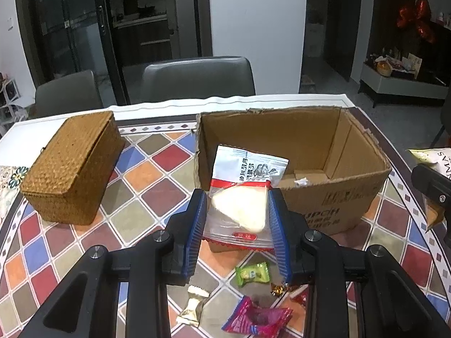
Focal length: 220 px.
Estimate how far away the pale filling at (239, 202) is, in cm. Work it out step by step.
True size ≈ 2.2 cm
Edges: (238, 224), (240, 185)
Size in the image = sqrt((240 - 238)^2 + (224 - 185)^2) = 39 px
Depth = focal length * true size / size in the image = 220 * 2.2 / 39 = 12.4 cm
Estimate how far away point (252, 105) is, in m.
0.64
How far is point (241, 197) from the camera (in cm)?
11.7
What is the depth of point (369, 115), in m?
1.93
